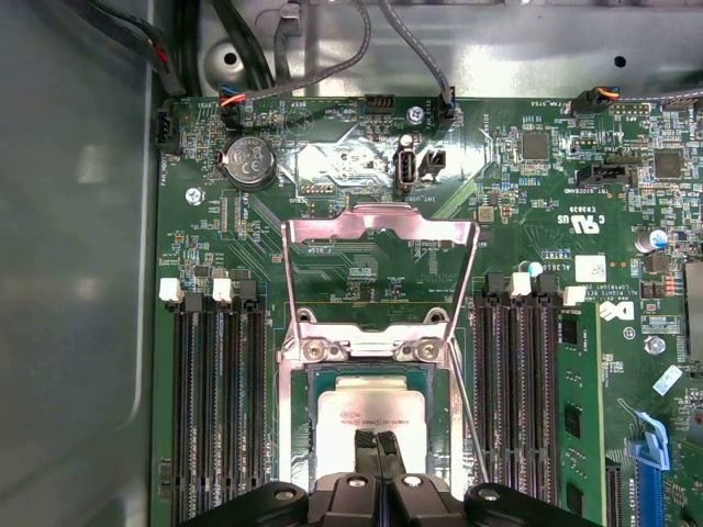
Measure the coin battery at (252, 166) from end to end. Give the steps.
Actual size ≈ 2.2 cm
Edges: (234, 142), (267, 186)
Size in pixels = √((267 − 234)² + (186 − 142)²) = 55 px
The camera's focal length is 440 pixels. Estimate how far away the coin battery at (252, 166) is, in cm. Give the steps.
Depth = focal length × actual size / size in pixels = 440 × 2.2 / 55 = 17.6 cm
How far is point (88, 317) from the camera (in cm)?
14.1
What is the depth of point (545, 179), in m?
0.187
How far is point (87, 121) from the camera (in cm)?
14.1
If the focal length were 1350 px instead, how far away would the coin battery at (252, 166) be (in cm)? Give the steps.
Depth = focal length × actual size / size in pixels = 1350 × 2.2 / 55 = 54.0 cm
